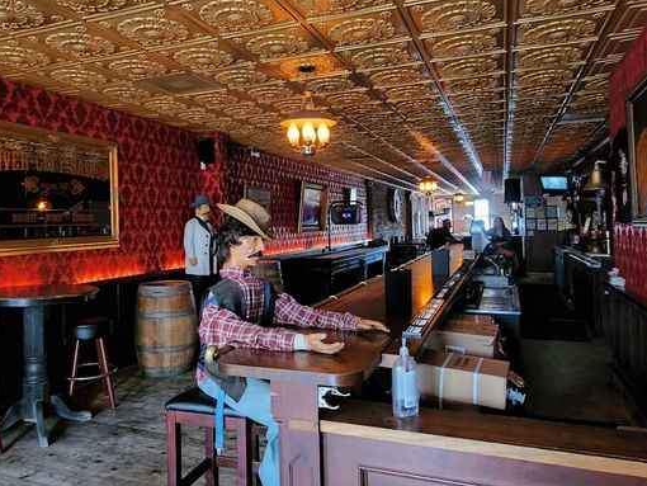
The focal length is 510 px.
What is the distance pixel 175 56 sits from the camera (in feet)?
12.8

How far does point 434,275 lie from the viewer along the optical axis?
4.36 metres

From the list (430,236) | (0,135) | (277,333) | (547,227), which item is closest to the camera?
(277,333)

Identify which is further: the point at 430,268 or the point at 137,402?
the point at 430,268

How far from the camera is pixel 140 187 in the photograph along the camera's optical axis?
20.0ft

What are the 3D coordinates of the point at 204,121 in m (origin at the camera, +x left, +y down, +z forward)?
(1.51, -1.55, 6.35)

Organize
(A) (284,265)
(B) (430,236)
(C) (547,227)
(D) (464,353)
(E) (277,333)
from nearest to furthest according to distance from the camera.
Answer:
(E) (277,333), (D) (464,353), (A) (284,265), (B) (430,236), (C) (547,227)

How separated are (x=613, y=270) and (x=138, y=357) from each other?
4.94 m

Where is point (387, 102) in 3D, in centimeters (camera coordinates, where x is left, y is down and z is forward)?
(-70, -157, 574)

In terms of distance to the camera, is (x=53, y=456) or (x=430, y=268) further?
(x=430, y=268)

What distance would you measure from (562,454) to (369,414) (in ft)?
1.96

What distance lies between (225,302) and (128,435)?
2162mm

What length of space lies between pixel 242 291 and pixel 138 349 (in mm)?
3432

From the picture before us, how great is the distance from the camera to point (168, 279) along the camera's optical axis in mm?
6238

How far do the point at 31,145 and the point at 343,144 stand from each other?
4.93 meters

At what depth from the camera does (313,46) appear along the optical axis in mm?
3862

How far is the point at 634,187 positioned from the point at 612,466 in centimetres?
341

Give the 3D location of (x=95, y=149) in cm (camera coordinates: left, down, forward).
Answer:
(247, -102, 534)

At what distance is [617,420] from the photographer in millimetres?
4379

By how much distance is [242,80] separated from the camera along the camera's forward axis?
4.65 m

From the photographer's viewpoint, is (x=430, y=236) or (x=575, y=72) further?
(x=430, y=236)

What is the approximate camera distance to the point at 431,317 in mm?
2643

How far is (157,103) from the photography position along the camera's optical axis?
5.33m
